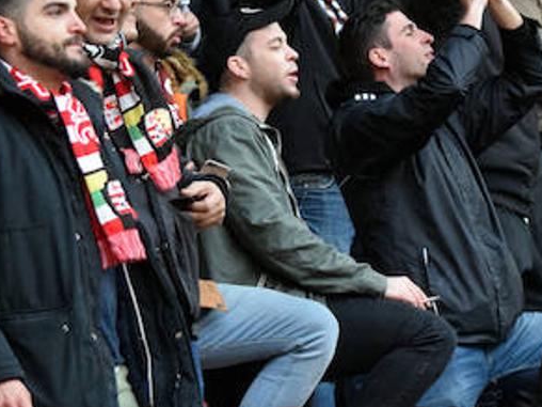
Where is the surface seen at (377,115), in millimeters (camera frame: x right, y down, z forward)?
(356, -293, 16275)

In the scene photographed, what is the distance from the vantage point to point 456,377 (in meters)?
16.3

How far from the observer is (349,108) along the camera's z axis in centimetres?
1662

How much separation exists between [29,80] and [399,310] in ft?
10.6

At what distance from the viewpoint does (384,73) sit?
17.3 m

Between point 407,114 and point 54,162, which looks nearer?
point 54,162

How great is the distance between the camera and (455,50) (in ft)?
53.7

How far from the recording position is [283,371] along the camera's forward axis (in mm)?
14715

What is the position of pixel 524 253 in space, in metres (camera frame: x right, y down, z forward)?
(0.92, 0.18, 17.65)

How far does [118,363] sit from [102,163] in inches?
21.7

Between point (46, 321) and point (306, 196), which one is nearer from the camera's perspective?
point (46, 321)

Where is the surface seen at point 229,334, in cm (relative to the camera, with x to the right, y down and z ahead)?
(-12, 40, 1465)

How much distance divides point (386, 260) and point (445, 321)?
0.81 metres

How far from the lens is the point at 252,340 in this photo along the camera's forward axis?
14675 millimetres

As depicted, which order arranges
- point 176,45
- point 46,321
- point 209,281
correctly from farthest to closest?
point 176,45 → point 209,281 → point 46,321

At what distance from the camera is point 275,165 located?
52.5 ft

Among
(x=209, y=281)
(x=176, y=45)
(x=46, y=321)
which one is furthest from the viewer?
(x=176, y=45)

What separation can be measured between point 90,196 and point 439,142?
15.0 ft

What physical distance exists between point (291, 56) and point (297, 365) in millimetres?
2066

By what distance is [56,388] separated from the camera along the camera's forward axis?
11.9 m

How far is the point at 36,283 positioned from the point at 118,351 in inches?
16.9

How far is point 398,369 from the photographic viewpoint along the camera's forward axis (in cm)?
1552

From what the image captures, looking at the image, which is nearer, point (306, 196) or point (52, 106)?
point (52, 106)
